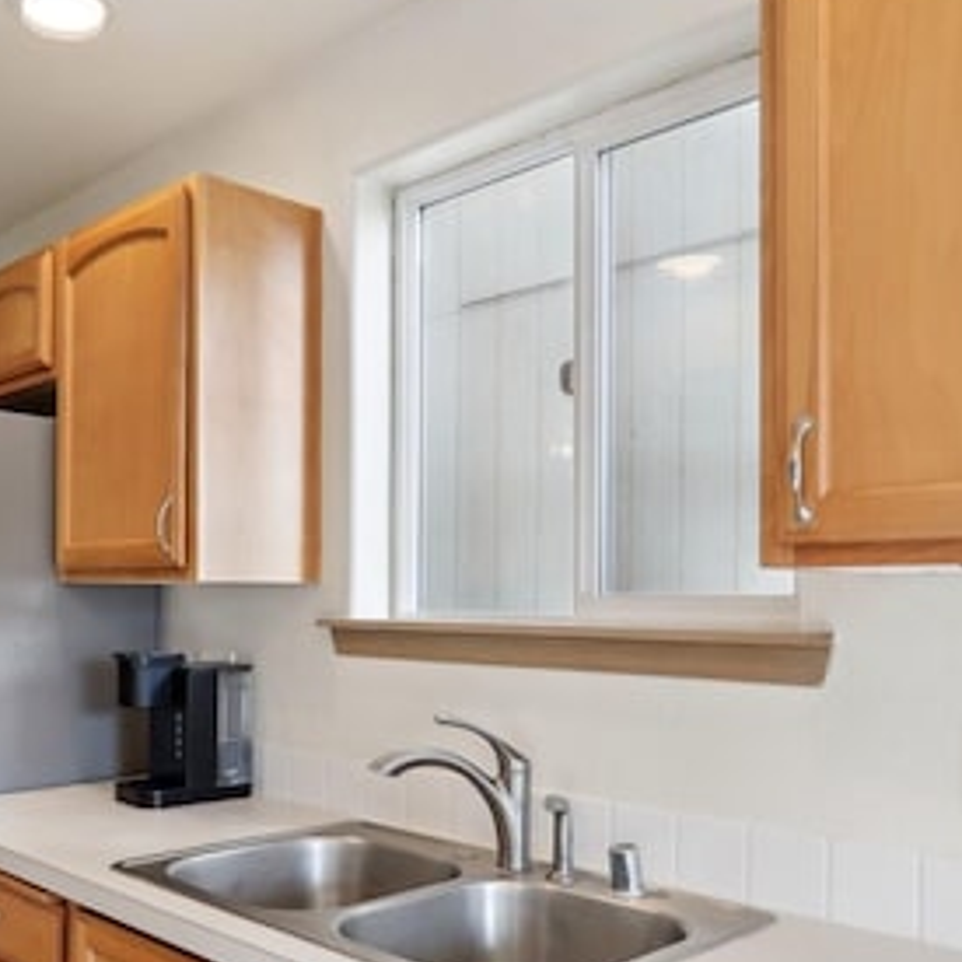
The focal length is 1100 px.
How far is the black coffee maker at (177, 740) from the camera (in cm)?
217.5
